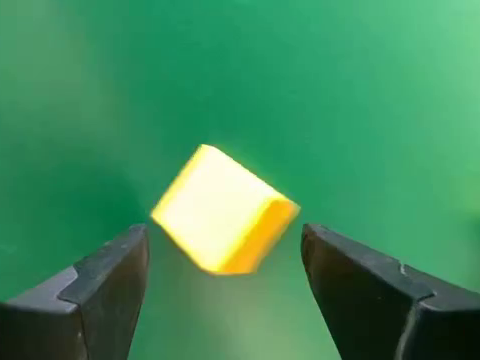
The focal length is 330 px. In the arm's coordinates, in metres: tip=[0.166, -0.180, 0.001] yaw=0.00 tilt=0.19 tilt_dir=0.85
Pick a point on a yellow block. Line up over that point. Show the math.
Yellow block: pixel (222, 209)
Where the gripper would land: (231, 237)
Offset right in the image ≈ -0.004 m
Offset up in the image ≈ 0.012 m
Image right, in the arm's axes = (cos(yaw), sin(yaw)) = (cos(0.00), sin(0.00)) = (1.000, 0.000)
Image up, in the arm's axes = (-sin(yaw), cos(yaw)) = (0.000, 1.000)
Move = offset right × image right + offset up × image up = -0.004 × (1.000, 0.000) + 0.012 × (0.000, 1.000) = (-0.004, 0.012) m
Target = tip + move = (0.166, -0.180) + (-0.004, 0.012) = (0.162, -0.168) m
Distance to move = √((-0.004)² + 0.012²) = 0.013 m
Already lined up (within 0.02 m)? 0.013 < 0.02, so yes
